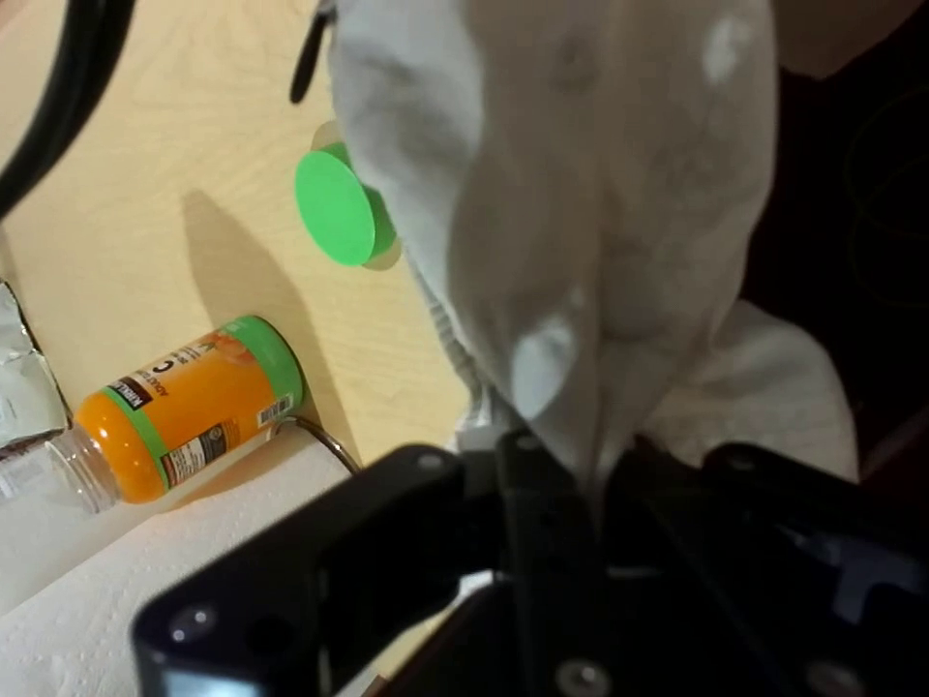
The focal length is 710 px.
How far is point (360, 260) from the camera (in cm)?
41.2
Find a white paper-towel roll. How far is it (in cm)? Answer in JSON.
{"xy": [53, 650], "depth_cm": 44.5}
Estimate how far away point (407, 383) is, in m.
0.471
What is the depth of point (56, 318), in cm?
104.2
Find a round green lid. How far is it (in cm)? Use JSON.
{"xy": [342, 206], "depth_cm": 39.9}
